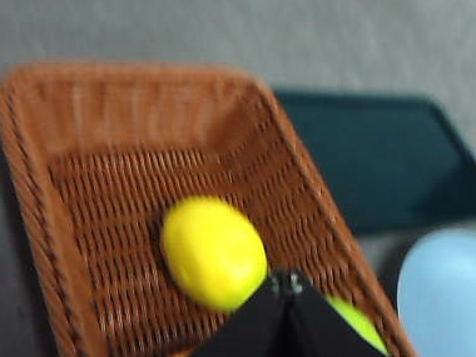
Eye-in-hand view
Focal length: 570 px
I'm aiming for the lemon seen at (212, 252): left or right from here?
Left.

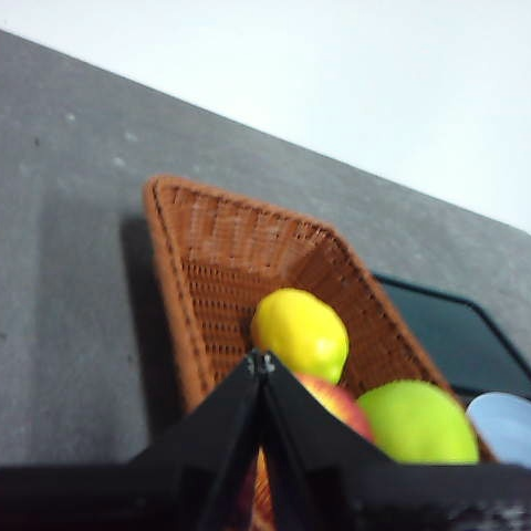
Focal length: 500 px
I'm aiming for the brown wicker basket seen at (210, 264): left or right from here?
Left.

